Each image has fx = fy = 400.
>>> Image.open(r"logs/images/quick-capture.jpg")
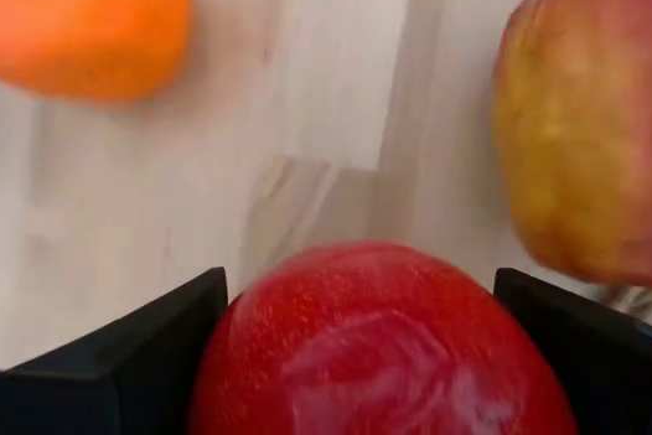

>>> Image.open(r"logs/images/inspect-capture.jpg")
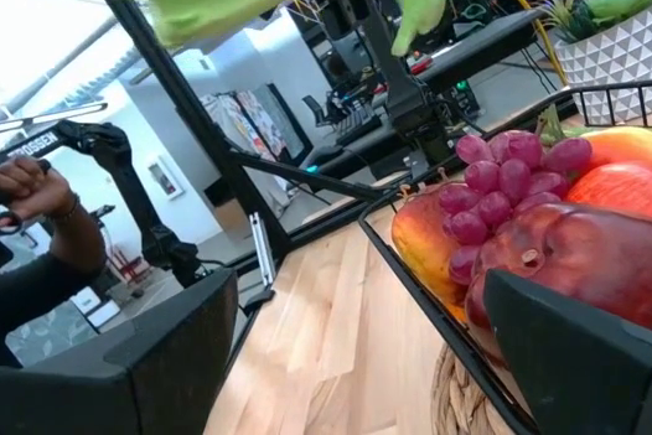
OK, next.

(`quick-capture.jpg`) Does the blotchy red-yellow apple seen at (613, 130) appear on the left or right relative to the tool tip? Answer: right
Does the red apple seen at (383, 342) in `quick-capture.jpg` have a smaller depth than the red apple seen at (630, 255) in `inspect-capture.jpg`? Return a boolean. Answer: true
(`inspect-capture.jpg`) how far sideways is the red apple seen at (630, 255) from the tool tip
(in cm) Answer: right: 6.6 cm
